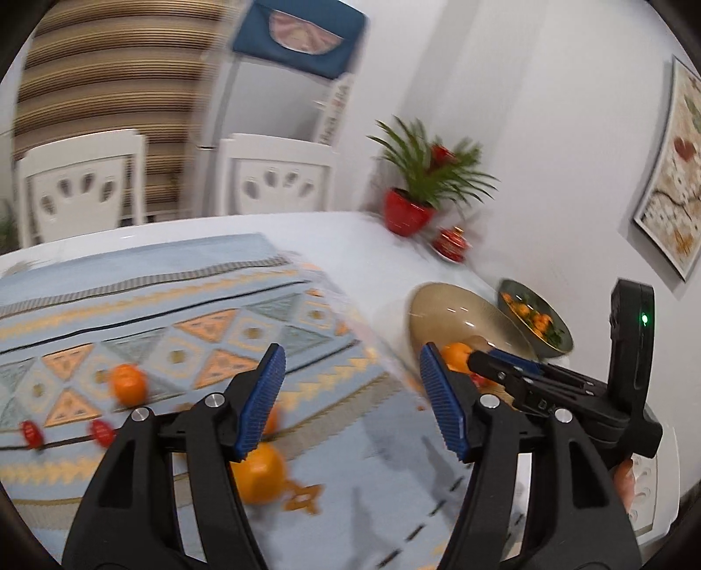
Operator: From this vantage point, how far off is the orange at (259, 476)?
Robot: Approximately 154 mm.
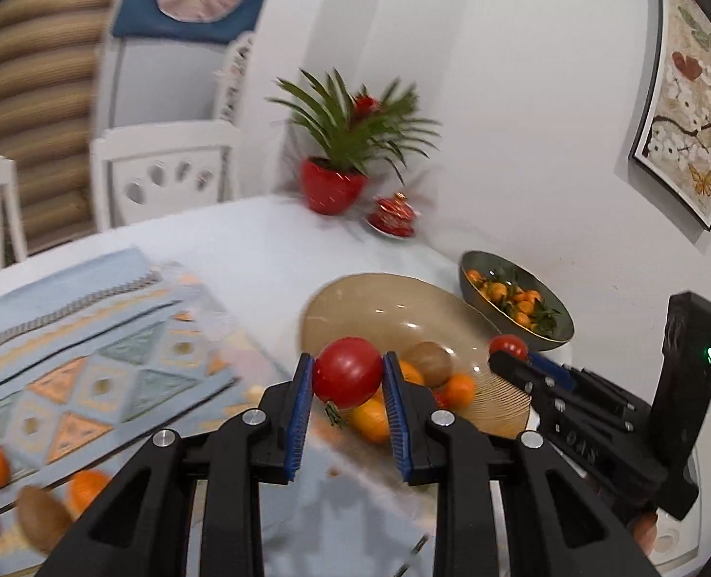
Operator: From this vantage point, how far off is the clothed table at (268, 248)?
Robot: Approximately 499 mm.
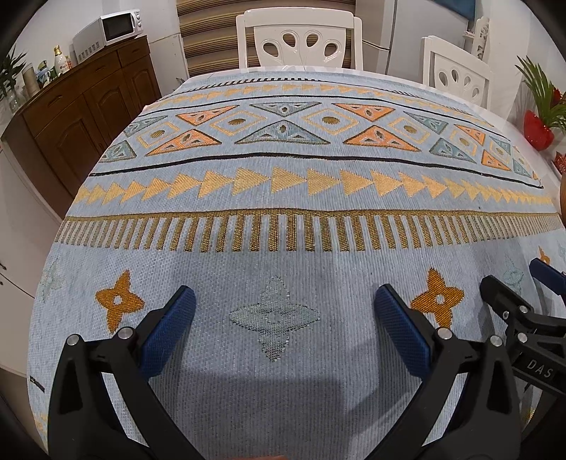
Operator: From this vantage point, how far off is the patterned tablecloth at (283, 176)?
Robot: Approximately 161 mm.
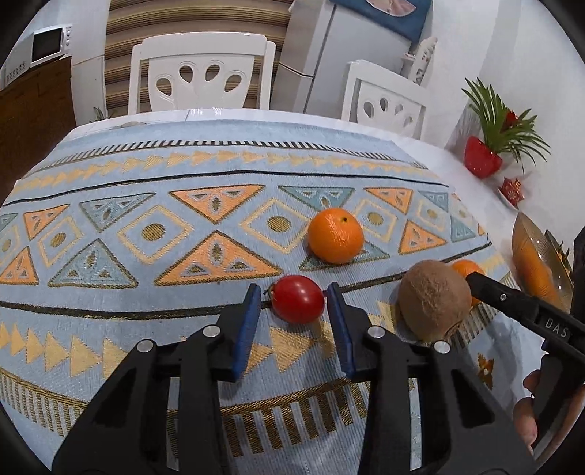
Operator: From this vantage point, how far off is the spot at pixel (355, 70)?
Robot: Approximately 473 mm.
